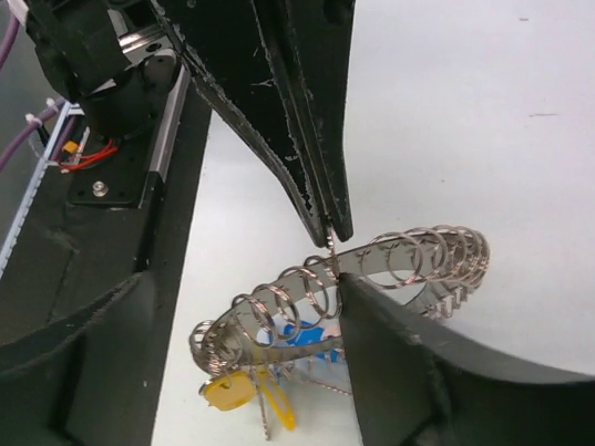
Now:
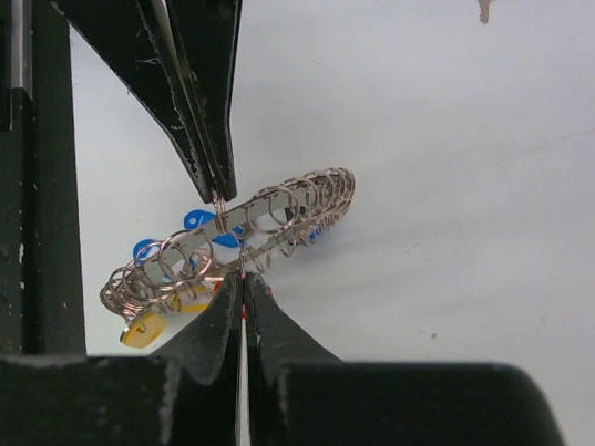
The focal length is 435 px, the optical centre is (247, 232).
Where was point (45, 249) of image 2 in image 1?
[141, 324]
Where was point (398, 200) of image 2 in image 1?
[525, 350]
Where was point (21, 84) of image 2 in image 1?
[158, 169]
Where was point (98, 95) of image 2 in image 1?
[220, 186]
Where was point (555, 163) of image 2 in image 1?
out of view
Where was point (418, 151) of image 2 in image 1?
[559, 295]
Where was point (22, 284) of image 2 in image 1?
hidden
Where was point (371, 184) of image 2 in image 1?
[493, 324]
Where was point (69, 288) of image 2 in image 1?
[152, 368]
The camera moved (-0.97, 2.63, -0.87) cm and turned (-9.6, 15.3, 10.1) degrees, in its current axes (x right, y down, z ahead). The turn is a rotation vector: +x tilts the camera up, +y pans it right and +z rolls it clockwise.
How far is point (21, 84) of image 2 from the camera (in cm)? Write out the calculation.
Same point in image 1: (158, 169)
Lens distortion: small
With the camera's turn undone = (158, 169) rotated by (9.6, -15.3, -10.1) degrees = (2, 112)
Disparity in y = 112 - 84 = 28 px
Pixels from centre = 112 - 232 = -120 px
Depth = (focal length * move down - pixels from centre * move ahead) / disparity = (435 * 2.63 - (-120) * (-0.87)) / 28 = (1144.05 - 104.4) / 28 = 1039.65 / 28 = 37.1 cm
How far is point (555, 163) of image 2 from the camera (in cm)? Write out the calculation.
Same point in image 1: out of view, so can't triangulate
Estimated depth ≈ 37.1 cm
